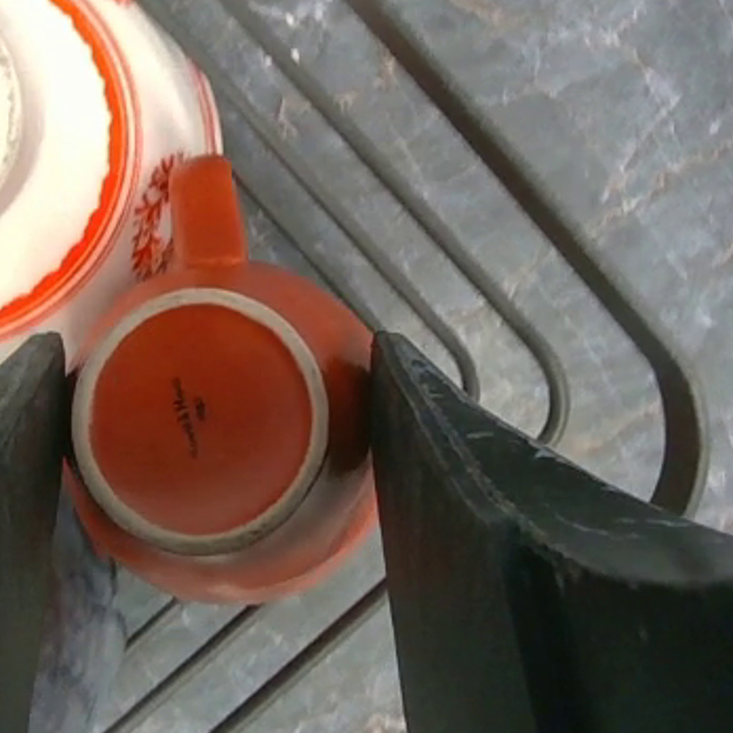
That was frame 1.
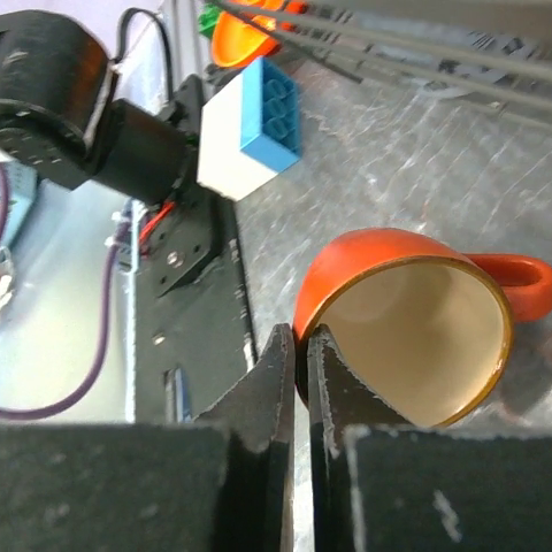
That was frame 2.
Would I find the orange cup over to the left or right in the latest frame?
right
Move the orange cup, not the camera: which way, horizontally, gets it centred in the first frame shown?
right
